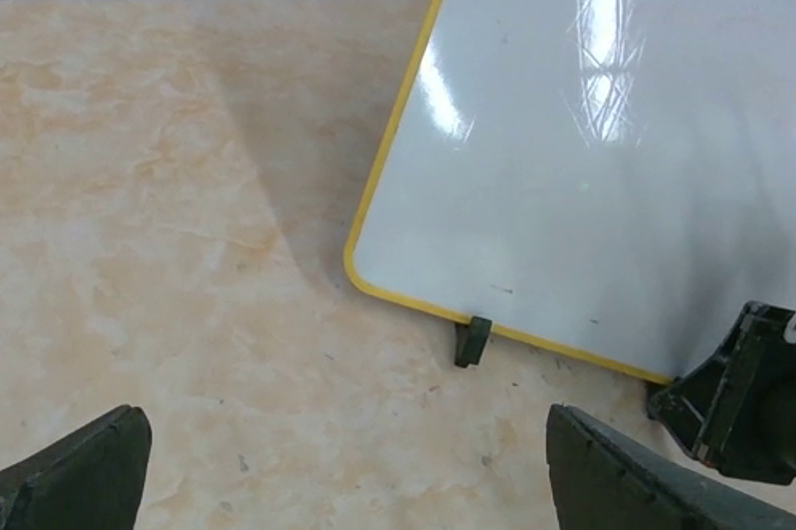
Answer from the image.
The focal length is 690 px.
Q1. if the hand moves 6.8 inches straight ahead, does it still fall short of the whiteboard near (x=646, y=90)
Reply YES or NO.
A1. YES.

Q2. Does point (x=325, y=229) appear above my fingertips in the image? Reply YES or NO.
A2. YES.

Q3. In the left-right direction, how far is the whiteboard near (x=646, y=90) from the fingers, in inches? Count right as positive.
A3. 7

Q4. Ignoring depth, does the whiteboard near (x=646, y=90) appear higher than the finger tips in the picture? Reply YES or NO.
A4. YES.

